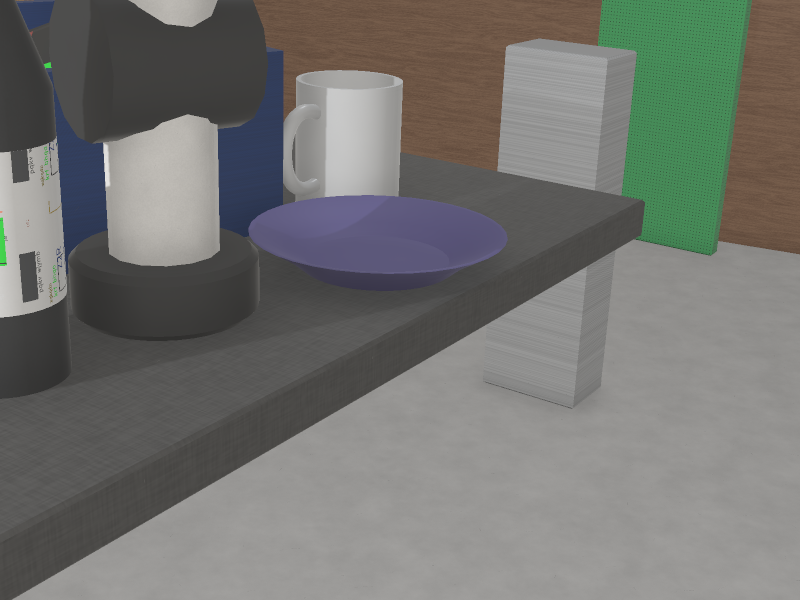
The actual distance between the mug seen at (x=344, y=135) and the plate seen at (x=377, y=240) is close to 8.3 centimeters.
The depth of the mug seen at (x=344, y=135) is 79.8 centimeters.
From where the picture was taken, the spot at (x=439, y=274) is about 67.5 centimeters away.
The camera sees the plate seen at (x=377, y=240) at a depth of 76.6 centimeters.
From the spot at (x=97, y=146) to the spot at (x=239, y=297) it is 14.3 centimeters.
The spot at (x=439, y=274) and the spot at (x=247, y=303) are 11.6 centimeters apart.
